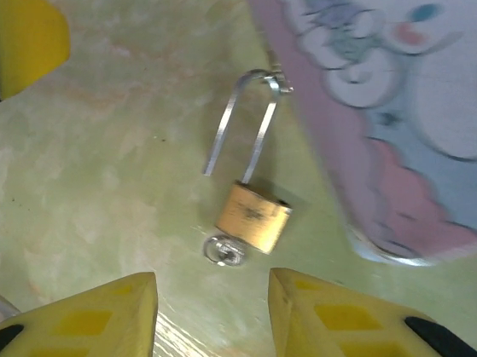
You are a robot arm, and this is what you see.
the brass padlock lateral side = right
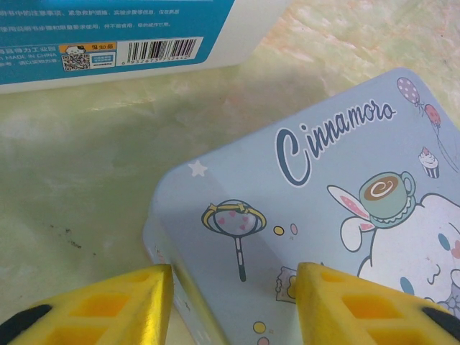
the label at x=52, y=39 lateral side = left
